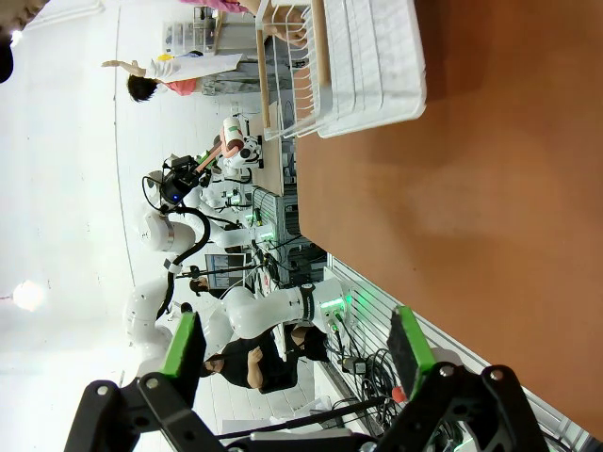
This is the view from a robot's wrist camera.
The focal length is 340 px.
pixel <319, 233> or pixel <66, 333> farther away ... pixel <66, 333>
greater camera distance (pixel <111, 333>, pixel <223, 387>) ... pixel <111, 333>
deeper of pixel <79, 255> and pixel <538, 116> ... pixel <79, 255>
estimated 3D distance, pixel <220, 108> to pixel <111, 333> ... 2.70 m
